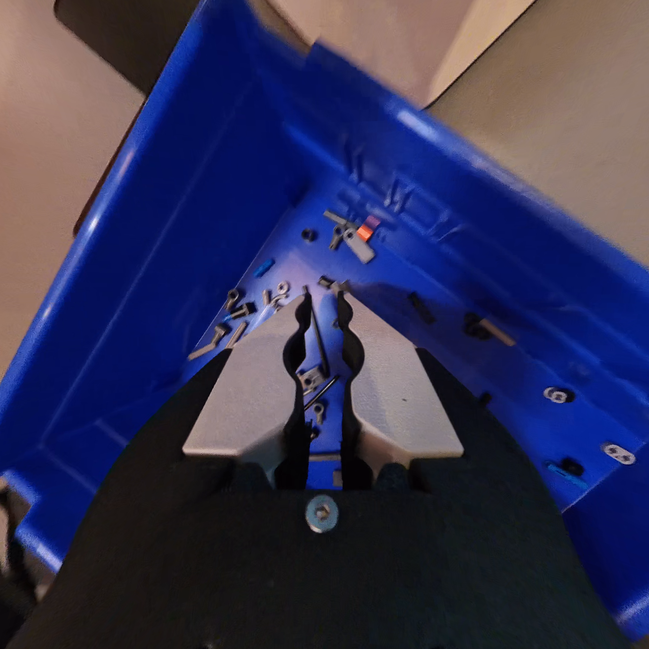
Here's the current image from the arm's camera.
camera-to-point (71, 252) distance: 9.5cm
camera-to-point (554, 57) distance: 14.9cm
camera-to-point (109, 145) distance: 19.9cm
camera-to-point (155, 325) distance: 15.2cm
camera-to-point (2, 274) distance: 22.8cm
